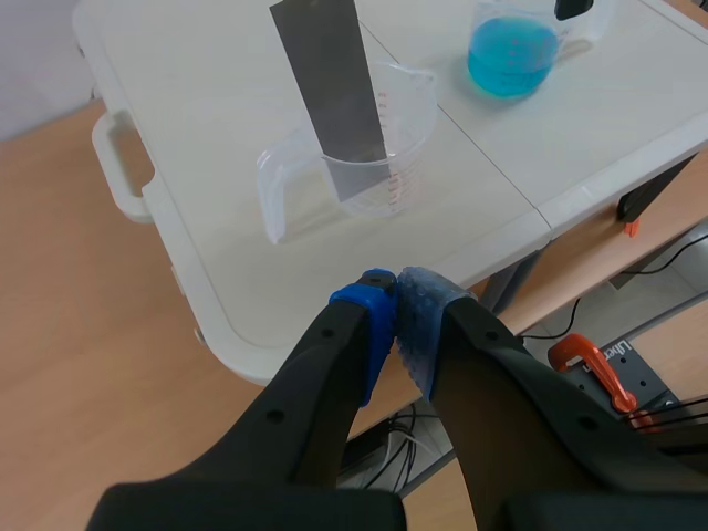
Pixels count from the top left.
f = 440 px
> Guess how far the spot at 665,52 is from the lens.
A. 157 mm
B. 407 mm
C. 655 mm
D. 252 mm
B
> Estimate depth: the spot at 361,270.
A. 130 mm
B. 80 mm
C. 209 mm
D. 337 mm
D
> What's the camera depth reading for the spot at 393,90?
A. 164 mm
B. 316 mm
B
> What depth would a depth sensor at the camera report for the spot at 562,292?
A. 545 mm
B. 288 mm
A
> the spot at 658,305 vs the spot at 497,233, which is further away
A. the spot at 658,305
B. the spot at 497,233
A
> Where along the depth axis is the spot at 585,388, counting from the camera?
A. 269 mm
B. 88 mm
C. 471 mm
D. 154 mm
C
